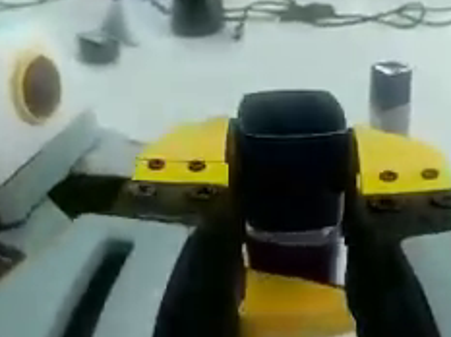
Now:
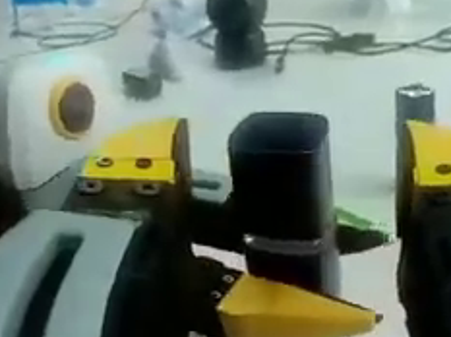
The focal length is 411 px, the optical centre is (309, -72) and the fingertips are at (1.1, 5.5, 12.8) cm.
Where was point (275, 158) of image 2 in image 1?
[285, 142]
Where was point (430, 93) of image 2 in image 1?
[407, 71]
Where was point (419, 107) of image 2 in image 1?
[395, 84]
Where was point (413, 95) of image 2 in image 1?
[389, 72]
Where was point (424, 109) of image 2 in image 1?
[401, 87]
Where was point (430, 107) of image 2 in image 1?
[406, 85]
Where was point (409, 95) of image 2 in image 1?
[385, 72]
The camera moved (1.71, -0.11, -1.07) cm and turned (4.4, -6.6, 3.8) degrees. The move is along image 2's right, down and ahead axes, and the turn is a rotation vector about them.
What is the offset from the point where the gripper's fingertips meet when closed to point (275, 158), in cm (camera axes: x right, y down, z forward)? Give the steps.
In image 1: (285, 142)
Lens distortion: noticeable, but triangulation still works here
Corrected for the turn = (285, 142) rotated by (-4.4, 6.6, -3.8) degrees = (348, 184)
Parallax in x = 348 - 275 = 73 px
Pixels from centre = 348 - 309 = 39 px
Depth = (focal length * move right - pixels from centre * move ahead) / parallax = (411 * 1.71 - 39 * (-1.07)) / 73 = (702.81 - (-41.73)) / 73 = 744.54 / 73 = 10.2 cm
Right of the camera: about -1.0 cm
Down from the camera: about 6.4 cm
From the fingertips = (right, down, depth) - fingertips = (-1.0, 6.4, 10.2) - (1.1, 5.5, 12.8) = (-2.1, 0.9, -2.6) cm
Is that point where the fingertips would close? maybe
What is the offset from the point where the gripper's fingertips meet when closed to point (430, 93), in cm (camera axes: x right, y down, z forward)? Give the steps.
In image 1: (407, 71)
Lens distortion: too large to triangulate
Depth: about 25.0 cm
Right of the camera: about 8.1 cm
Down from the camera: about 11.0 cm
From the fingertips = (right, down, depth) - fingertips = (8.1, 11.0, 25.0) - (1.1, 5.5, 12.8) = (7.0, 5.5, 12.2) cm
Is that point where the fingertips would close? no
